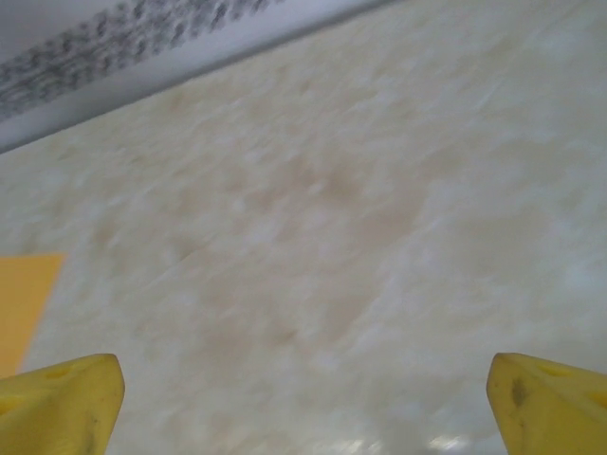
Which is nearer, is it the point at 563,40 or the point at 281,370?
the point at 281,370

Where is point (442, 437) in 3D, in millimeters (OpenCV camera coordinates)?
(83, 123, 220)

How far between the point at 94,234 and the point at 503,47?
461mm

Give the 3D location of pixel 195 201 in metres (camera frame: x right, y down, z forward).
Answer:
(-0.112, -0.031, 0.388)

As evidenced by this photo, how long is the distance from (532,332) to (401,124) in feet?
0.637

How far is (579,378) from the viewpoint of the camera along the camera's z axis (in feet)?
0.245

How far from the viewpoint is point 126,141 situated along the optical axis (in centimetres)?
48.7

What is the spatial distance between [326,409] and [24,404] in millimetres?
216

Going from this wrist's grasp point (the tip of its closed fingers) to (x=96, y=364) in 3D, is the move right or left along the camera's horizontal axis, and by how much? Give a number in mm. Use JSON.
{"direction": "left", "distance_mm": 47}

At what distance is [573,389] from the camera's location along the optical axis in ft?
0.231

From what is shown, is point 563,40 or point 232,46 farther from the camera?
point 232,46

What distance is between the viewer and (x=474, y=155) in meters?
0.289

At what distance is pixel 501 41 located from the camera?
32.5 cm

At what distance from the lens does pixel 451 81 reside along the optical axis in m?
0.327

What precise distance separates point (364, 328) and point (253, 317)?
0.303 ft

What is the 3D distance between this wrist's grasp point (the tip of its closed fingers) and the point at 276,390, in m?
0.196

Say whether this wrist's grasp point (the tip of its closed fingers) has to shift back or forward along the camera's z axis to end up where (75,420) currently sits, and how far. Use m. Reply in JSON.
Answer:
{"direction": "back", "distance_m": 0.017}

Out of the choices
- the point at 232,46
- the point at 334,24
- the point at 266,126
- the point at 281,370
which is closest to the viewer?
the point at 281,370

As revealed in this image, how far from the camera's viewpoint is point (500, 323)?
23.4cm

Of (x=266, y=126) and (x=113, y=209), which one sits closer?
(x=266, y=126)

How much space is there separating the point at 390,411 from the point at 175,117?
1.341ft

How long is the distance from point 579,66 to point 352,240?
22.2 cm

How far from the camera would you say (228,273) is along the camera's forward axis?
33.2 centimetres

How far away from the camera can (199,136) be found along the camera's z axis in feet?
1.415

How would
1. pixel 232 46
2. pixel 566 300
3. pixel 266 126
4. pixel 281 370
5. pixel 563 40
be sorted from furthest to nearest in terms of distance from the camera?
1. pixel 232 46
2. pixel 266 126
3. pixel 563 40
4. pixel 281 370
5. pixel 566 300

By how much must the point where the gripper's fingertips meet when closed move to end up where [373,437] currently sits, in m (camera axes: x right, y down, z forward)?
(0.043, 0.095, 0.141)

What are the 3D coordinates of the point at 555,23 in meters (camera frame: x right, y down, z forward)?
(0.212, -0.176, 0.311)
